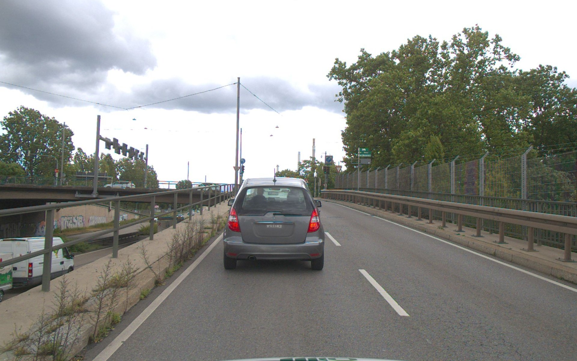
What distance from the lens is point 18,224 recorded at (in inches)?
2626

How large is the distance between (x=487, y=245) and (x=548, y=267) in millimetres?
2534

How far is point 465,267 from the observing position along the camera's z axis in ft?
29.3

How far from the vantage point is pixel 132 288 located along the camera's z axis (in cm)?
574

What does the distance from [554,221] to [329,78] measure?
36.0 m

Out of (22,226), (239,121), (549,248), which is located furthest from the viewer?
(22,226)

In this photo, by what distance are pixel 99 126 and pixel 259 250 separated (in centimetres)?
5189

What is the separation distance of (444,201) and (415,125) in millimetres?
15977

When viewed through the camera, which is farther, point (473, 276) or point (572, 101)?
point (572, 101)

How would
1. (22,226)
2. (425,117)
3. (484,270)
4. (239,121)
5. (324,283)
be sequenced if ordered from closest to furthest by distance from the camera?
(324,283), (484,270), (425,117), (239,121), (22,226)

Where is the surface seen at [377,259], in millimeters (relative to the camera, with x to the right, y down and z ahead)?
(1687, 1569, 9780)

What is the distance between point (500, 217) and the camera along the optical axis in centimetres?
1164

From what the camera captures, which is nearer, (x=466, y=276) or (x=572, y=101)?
(x=466, y=276)

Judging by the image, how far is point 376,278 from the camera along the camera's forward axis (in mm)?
7807

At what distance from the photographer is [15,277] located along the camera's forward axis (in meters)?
23.7

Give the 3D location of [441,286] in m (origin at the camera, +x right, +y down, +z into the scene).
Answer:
(2.22, 1.55, 7.25)

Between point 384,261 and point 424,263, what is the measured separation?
771 millimetres

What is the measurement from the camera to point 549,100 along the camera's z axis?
5725cm

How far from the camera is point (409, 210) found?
19.6 metres

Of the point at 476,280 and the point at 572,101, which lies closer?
the point at 476,280

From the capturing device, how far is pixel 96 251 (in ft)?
163

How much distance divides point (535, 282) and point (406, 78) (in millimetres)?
29433

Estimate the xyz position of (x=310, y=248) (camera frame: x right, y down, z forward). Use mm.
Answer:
(278, 1081, 7807)
